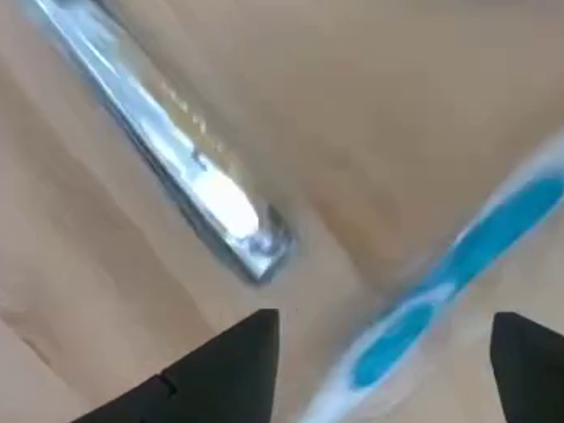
If the silvery clipper at (156, 113) were slid straight toward the white-and-blue toothbrush at (456, 276), would it move left or right across the image?
right
If the image is revealed gradually from the bottom up, which of the white-and-blue toothbrush at (456, 276) or the silvery clipper at (156, 113) appears last?
the silvery clipper
After applying np.flipud to the image, which would appear lower, the silvery clipper at (156, 113) or the white-and-blue toothbrush at (456, 276)?
the silvery clipper
If this photo were flipped left to right, which half would the silvery clipper at (156, 113) appear in, left or right?
right
If air were blown at the white-and-blue toothbrush at (456, 276) from the photo's middle outward, which way would the white-and-blue toothbrush at (456, 276) be pushed, right or left?
right
